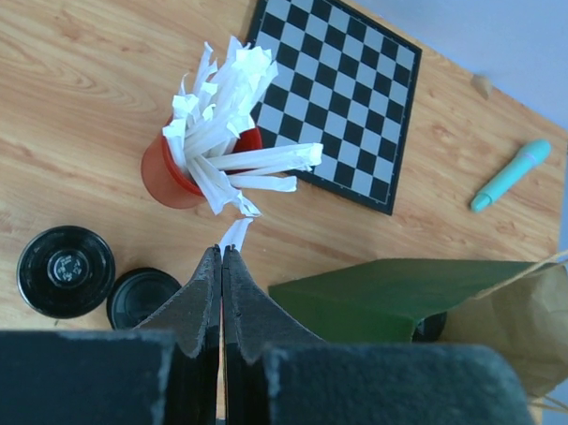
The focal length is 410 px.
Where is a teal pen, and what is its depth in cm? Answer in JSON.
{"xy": [532, 153], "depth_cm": 78.0}
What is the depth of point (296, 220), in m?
0.62
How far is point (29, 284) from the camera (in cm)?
37.4
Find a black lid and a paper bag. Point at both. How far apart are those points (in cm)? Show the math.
Black lid: at (66, 264), depth ≈ 40.3 cm
Paper bag: at (515, 319), depth ≈ 46.3 cm
Difference across the image ≈ 50.0 cm
Depth difference = 46.3 - 40.3 = 6.0 cm
Straight-line distance = √(difference across the image² + depth difference²) = √(50.0² + 6.0²) = 50.4 cm
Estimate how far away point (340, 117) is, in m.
0.64
